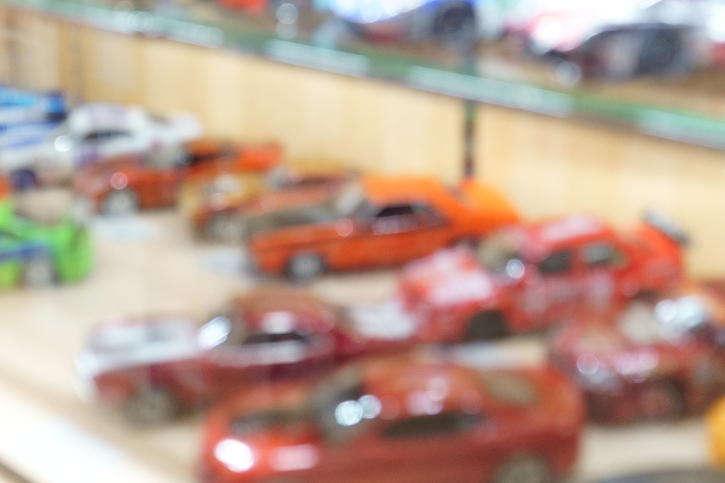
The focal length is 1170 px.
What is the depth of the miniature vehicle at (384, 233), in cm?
120.5
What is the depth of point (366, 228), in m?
1.169
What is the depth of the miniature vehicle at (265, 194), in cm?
129.8
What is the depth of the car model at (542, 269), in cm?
107.5
